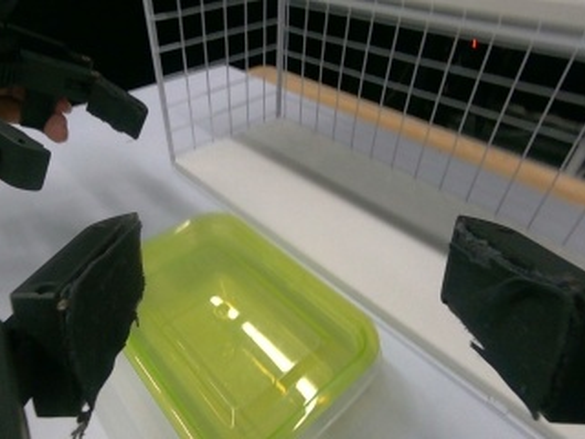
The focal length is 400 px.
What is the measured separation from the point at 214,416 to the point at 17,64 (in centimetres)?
22.9

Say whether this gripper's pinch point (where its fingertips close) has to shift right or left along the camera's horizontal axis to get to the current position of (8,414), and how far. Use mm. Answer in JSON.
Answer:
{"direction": "left", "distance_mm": 30}

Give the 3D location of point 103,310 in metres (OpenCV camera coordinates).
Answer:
(-0.036, 0.017, 0.072)

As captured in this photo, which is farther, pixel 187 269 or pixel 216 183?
pixel 216 183

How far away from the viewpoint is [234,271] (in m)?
0.285

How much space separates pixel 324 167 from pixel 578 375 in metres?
0.343

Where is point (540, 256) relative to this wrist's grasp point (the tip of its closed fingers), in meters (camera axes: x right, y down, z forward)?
(0.049, 0.001, -0.034)

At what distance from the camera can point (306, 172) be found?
1.292 ft

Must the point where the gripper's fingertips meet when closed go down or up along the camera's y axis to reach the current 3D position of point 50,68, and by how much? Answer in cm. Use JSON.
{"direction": "up", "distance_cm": 9.7}

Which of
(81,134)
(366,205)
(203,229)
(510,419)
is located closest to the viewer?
(510,419)

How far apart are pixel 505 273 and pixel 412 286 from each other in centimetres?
21.8

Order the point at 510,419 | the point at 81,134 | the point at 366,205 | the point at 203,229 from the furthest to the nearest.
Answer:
the point at 81,134
the point at 366,205
the point at 203,229
the point at 510,419

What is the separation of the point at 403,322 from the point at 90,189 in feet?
1.016

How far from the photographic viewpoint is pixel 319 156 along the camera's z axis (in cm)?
41.7

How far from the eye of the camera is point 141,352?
21.1 centimetres

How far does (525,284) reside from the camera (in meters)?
0.074

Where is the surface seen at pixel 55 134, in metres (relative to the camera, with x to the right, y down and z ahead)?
(-0.158, -0.057, 0.250)

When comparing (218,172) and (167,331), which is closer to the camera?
(167,331)

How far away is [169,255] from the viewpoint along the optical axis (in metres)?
0.267

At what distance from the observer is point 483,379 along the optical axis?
0.237m

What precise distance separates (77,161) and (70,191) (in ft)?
0.183

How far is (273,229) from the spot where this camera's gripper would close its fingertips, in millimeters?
214

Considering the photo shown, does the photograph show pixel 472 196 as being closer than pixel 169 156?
Yes

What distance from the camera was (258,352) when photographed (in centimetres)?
25.2

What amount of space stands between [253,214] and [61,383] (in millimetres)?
277

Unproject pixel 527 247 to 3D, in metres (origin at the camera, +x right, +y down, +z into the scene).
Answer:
(0.046, 0.006, 0.083)

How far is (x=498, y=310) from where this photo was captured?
8.1 cm
